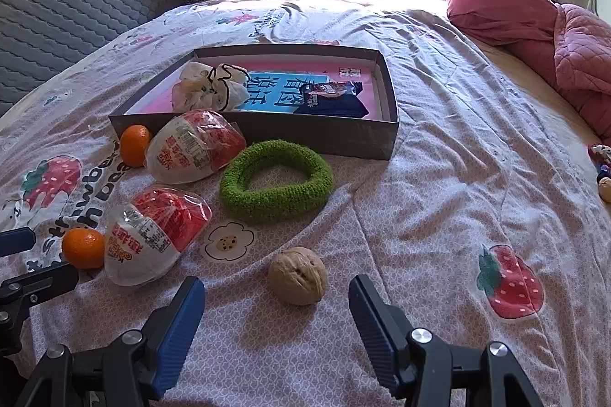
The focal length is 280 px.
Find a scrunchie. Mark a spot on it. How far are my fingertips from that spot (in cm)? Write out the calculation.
Where the fingertips would meet: at (281, 285), depth ≈ 12.9 cm
Scrunchie: at (272, 204), depth ≈ 18.0 cm
Ahead = object depth - fingertip depth = 18.0 - 12.9 = 5.1 cm
Right of the fingertips ≈ -0.5 cm
Down from the fingertips ≈ -3.9 cm
Total distance = √(ahead² + right² + down²) = √(5.1² + (-0.5)² + (-3.9)²) = 6.4 cm
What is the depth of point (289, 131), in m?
0.23
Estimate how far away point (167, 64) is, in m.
0.43
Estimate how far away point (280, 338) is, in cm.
14.4
